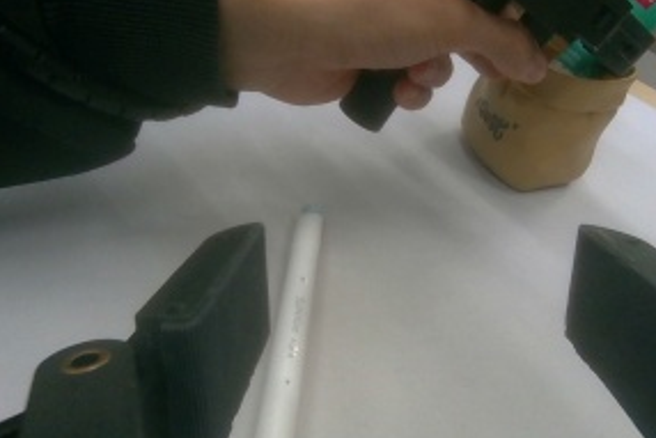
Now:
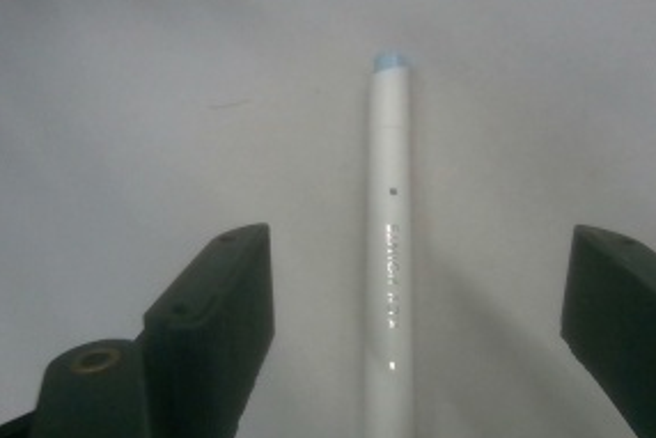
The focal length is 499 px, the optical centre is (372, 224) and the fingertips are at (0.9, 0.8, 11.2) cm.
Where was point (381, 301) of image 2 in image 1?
[285, 341]
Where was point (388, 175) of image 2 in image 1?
[301, 269]
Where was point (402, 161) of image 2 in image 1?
[312, 263]
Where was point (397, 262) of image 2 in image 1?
[299, 320]
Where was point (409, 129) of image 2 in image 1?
[319, 248]
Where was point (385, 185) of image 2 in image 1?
[297, 274]
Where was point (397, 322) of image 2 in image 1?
[294, 354]
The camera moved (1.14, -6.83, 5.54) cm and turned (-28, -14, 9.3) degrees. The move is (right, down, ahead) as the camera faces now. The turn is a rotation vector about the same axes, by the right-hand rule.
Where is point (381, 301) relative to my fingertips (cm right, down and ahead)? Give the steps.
Match in image 1: (285, 341)
Lens distortion: small
Without the rotation = (285, 341) rotated by (28, 14, -9.3) degrees = (409, 94)
Disparity in y = 94 - 301 = -207 px
Pixels from centre = 94 - 224 = -130 px
Depth = (focal length · move down - pixels from centre · move ahead) / disparity = (499 · (-6.83) - (-130) · 5.54) / (-207) = (-3408.17 - (-720.2)) / (-207) = -2687.97 / (-207) = 13.0 cm
Right of the camera = (x - centre x) · depth / focal length = (381 - 372) · 13.0 / 499 = 0.2 cm
Down from the camera = (y - centre y) · depth / focal length = (301 - 224) · 13.0 / 499 = 2.0 cm
From the fingertips = (right, down, depth) - fingertips = (0.2, 2.0, 13.0) - (0.9, 0.8, 11.2) = (-0.7, 1.2, 1.8) cm
Between the fingers? maybe
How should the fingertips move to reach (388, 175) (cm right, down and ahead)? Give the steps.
Match in image 1: (301, 269)
Lens distortion: small
Without the rotation = (301, 269) rotated by (28, 14, -9.3) degrees = (412, 16)
Disparity in y = 16 - 175 = -159 px
Pixels from centre = 16 - 224 = -208 px
Depth = (focal length · move down - pixels from centre · move ahead) / disparity = (499 · (-6.83) - (-208) · 5.54) / (-159) = (-3408.17 - (-1152.32)) / (-159) = -2255.85 / (-159) = 14.2 cm
Right of the camera = (x - centre x) · depth / focal length = (388 - 372) · 14.2 / 499 = 0.5 cm
Down from the camera = (y - centre y) · depth / focal length = (175 - 224) · 14.2 / 499 = -1.4 cm
From the fingertips = (right, down, depth) - fingertips = (0.5, -1.4, 14.2) - (0.9, 0.8, 11.2) = (-0.4, -2.2, 3.0) cm
Between the fingers? no
